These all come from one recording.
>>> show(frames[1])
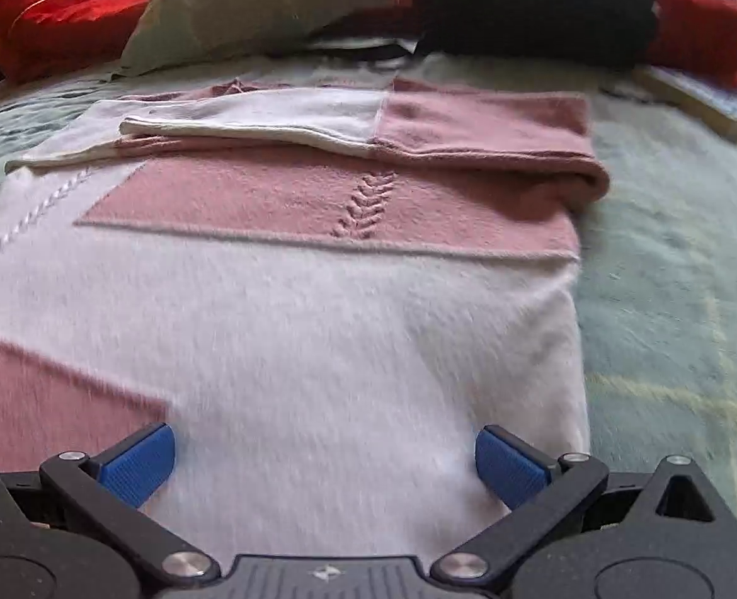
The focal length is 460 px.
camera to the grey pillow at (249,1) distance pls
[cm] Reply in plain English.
By my estimate, the grey pillow at (249,1) is 58.4 cm from the camera.
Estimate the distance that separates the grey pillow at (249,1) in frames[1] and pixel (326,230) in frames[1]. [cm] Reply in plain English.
Straight-line distance, the grey pillow at (249,1) in frames[1] to pixel (326,230) in frames[1]: 56.4 cm.
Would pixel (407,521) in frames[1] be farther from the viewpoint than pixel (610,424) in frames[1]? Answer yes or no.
No
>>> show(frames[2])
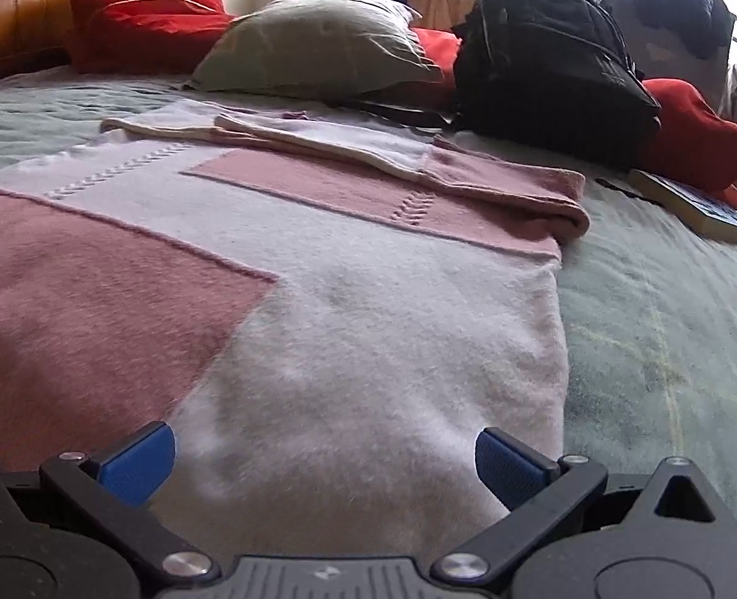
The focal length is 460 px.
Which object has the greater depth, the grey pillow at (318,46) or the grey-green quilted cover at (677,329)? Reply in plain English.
Comparing the grey-green quilted cover at (677,329) and the grey pillow at (318,46), the more distant object is the grey pillow.
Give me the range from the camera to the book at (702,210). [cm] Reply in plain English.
The distance between the lens and the book at (702,210) is 57.7 cm.
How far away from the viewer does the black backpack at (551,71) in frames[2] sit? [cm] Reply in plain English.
The camera depth at the black backpack at (551,71) in frames[2] is 59.6 cm.
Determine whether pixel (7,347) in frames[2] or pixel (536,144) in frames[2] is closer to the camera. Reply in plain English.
In the comparison between pixel (7,347) in frames[2] and pixel (536,144) in frames[2], the closer to the camera is pixel (7,347) in frames[2].
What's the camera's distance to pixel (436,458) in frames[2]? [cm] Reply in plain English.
Pixel (436,458) in frames[2] sits 16.0 cm from the camera.
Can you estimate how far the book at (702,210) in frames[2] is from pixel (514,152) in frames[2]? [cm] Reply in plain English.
From pixel (514,152) in frames[2] to the book at (702,210) in frames[2] it is 31.6 cm.
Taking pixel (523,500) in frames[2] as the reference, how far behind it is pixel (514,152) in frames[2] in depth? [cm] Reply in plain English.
Relative to the camera, pixel (514,152) in frames[2] is deeper than pixel (523,500) in frames[2] by 54.0 cm.
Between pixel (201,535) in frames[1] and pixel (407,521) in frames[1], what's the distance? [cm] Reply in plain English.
The distance separating pixel (201,535) in frames[1] and pixel (407,521) in frames[1] is roughly 6.3 cm.
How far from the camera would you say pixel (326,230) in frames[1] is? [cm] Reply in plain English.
Relative to the camera, pixel (326,230) in frames[1] sits at a depth of 23.2 cm.
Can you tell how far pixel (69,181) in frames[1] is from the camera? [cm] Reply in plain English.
Pixel (69,181) in frames[1] sits 30.3 cm from the camera.
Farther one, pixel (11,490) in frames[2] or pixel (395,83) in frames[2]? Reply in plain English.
Between pixel (11,490) in frames[2] and pixel (395,83) in frames[2], the object deeper in the scene is pixel (395,83) in frames[2].
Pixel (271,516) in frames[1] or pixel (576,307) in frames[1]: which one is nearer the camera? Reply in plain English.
In the comparison between pixel (271,516) in frames[1] and pixel (576,307) in frames[1], the closer to the camera is pixel (271,516) in frames[1].
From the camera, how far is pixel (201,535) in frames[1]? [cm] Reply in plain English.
Pixel (201,535) in frames[1] lies at roughly 12.3 cm from the camera.
